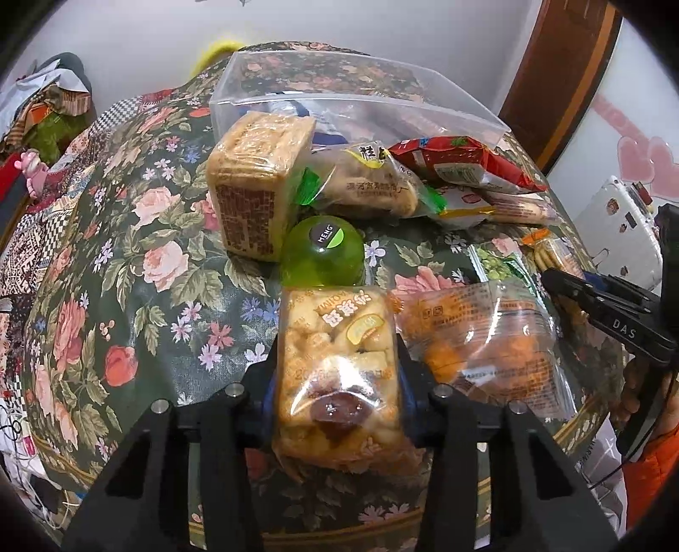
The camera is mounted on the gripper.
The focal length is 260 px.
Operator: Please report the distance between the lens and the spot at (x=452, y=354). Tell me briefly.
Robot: Estimated at 9.4 centimeters.
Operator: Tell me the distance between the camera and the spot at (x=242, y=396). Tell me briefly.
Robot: It's about 7.2 centimeters away.
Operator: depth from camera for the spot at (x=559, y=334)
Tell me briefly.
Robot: That's 15.1 centimeters.
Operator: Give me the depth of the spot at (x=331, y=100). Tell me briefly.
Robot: Maybe 13.9 centimeters.
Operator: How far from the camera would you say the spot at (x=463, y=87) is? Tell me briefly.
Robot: Depth: 147.5 centimeters.
